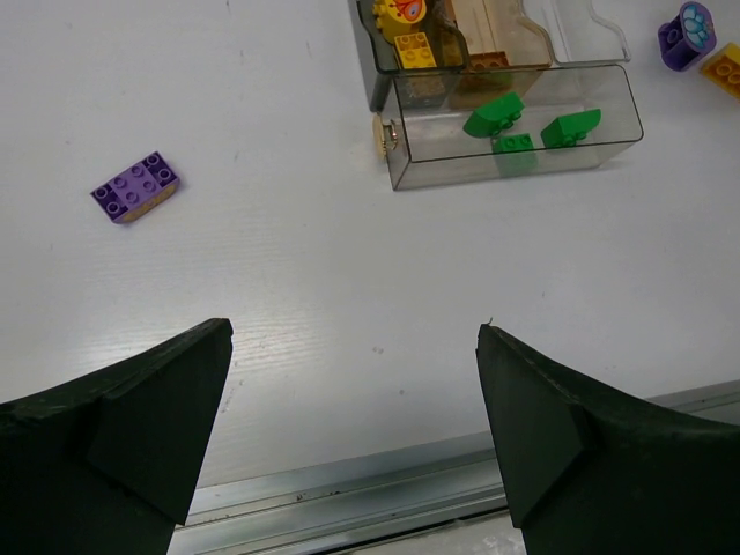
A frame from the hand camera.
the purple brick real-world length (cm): 6.1
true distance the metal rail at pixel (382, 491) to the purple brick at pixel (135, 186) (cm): 32.0
